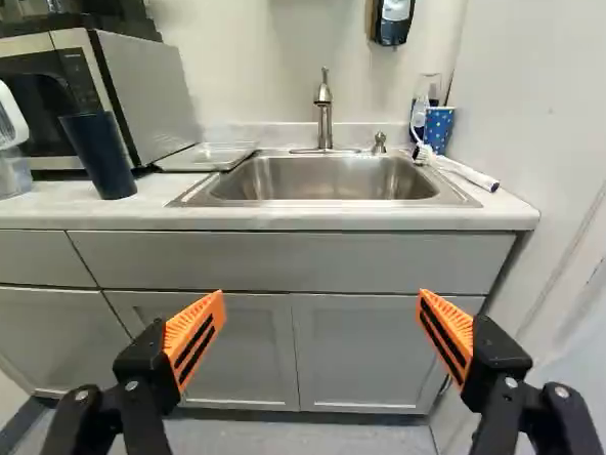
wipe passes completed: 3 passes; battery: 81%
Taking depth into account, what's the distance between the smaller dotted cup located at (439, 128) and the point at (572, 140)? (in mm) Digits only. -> 434
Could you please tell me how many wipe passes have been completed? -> 3 passes
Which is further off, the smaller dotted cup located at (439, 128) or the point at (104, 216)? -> smaller dotted cup located at (439, 128)
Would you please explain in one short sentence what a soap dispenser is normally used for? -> It is used to dispense soap for washing hands or dishes.
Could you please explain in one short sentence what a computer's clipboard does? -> It temporarily holds copied or cut data so that it can be pasted elsewhere.
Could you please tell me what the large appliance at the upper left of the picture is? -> A microwave oven
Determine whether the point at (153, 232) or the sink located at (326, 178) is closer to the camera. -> point at (153, 232)
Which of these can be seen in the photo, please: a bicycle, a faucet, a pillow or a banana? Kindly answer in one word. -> Faucet
